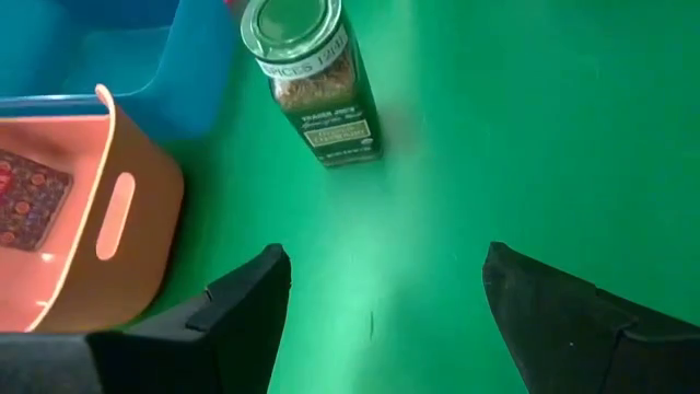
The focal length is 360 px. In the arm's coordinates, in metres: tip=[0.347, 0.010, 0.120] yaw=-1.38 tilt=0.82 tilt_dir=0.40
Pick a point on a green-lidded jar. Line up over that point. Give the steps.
Green-lidded jar: at (300, 42)
Going straight down, the gripper lands at: (412, 312)
Offset right in the picture ≈ -0.029 m
Offset up in the picture ≈ 0.087 m
Picture right, in the arm's axes = (cos(yaw), sin(yaw)) = (cos(-1.38), sin(-1.38)) = (0.190, -0.982)
Picture up, in the arm's axes = (-sin(yaw), cos(yaw)) = (0.982, 0.190)
Move = offset right · picture right + offset up · picture up = -0.029 · (0.190, -0.982) + 0.087 · (0.982, 0.190) = (0.080, 0.045) m
New position = tip + move = (0.347, 0.010) + (0.080, 0.045) = (0.427, 0.055) m
Length of the move = √(0.080² + 0.045²) = 0.092 m
Lined up before the move (within 0.02 m)? 0.092 ≥ 0.02, so no
